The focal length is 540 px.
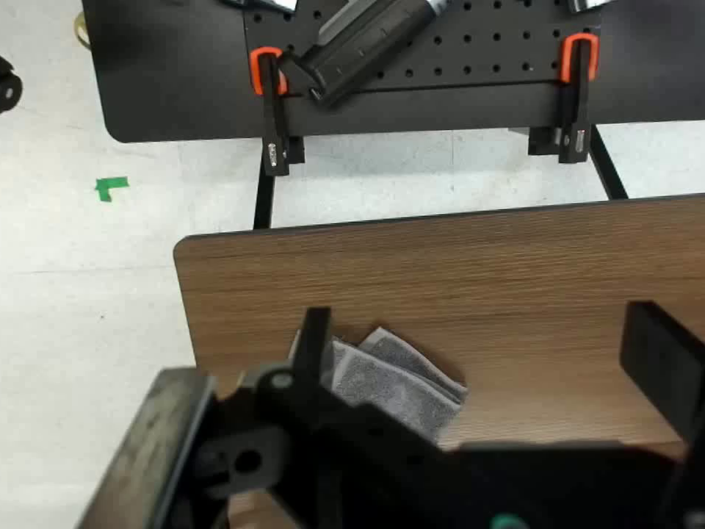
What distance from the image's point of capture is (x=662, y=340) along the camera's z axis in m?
0.13

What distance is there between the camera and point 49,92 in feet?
3.91

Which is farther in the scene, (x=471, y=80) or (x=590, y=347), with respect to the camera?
(x=590, y=347)

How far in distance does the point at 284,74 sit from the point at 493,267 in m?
0.27

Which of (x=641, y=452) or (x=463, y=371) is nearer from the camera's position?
(x=641, y=452)

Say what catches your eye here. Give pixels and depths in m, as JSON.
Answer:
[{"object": "black bench", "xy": [191, 95], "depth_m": 0.509}, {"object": "towel", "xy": [389, 385], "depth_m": 0.583}]

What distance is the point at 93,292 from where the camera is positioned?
4.371 feet

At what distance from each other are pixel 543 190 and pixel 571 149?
0.75 meters

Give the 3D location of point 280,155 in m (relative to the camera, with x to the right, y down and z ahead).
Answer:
(-0.064, -0.097, 0.487)

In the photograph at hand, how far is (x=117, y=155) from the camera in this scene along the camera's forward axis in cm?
122.9

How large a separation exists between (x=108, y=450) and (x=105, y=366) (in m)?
0.25

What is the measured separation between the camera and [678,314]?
54.5 cm

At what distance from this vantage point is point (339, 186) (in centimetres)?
122.3

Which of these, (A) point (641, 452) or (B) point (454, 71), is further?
(B) point (454, 71)

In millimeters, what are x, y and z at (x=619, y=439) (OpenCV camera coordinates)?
(305, 201, 596)

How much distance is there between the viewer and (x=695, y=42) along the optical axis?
0.47 m

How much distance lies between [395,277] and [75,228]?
1.00 metres

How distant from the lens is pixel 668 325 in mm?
135
